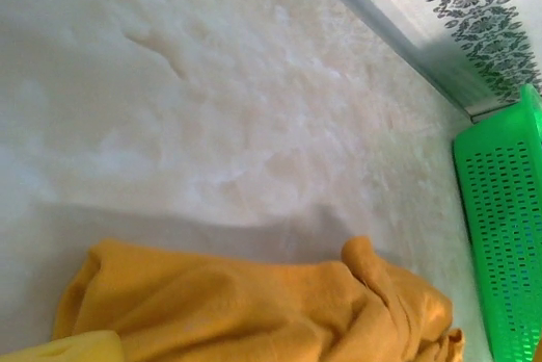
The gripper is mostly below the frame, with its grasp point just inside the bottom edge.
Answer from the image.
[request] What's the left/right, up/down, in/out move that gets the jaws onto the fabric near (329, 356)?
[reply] 1 mm to the right / 50 mm down / 48 mm forward.
